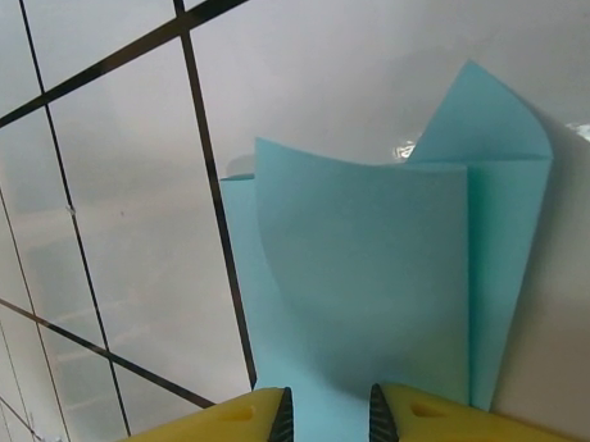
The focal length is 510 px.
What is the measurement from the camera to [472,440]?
0.222 ft

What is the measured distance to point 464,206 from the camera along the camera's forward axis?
0.228ft

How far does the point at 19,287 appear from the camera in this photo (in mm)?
287

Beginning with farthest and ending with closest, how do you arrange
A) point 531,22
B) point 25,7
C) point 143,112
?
point 25,7
point 143,112
point 531,22

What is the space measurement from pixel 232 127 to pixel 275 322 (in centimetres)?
4.2

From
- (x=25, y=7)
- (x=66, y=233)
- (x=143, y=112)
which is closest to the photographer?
(x=143, y=112)

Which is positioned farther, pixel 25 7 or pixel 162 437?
pixel 25 7

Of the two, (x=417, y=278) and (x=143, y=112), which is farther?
(x=143, y=112)

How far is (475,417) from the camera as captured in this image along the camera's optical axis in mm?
73

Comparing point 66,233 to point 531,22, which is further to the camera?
point 66,233

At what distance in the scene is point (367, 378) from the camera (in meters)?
0.092

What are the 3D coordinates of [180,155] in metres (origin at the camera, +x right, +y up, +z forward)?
(-0.028, 0.016, 0.127)

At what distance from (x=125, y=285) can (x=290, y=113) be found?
4.14 inches

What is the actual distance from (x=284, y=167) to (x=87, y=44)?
0.090 m

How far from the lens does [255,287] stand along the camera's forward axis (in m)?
0.112

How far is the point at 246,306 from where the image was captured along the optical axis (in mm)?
118

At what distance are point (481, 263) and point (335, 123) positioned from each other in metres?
0.034

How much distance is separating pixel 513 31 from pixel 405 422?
55 millimetres

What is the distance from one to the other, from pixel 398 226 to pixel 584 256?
1.06 inches

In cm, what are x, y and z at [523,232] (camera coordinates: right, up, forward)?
(3.0, -0.2, 6.5)

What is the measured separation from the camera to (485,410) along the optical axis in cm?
7.5

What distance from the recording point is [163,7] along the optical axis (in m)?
0.117

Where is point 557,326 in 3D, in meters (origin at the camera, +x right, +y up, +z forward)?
(0.035, -0.014, 0.065)
